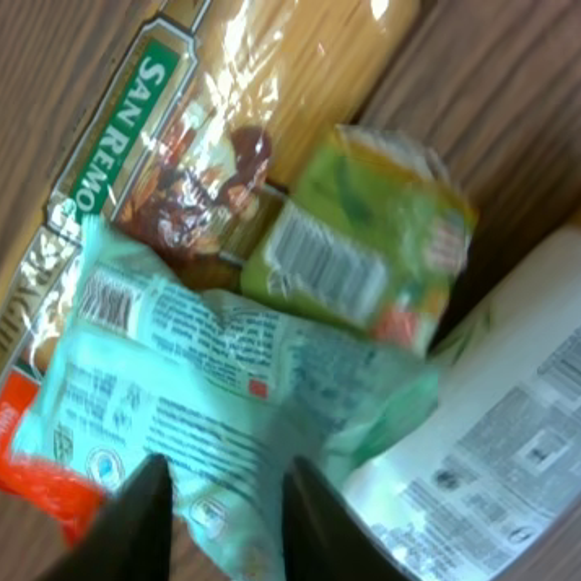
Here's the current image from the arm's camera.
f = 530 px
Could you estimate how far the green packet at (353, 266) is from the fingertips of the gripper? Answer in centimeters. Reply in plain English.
Measured at the fingertips, my distance to the green packet at (353, 266) is 8.9 cm.
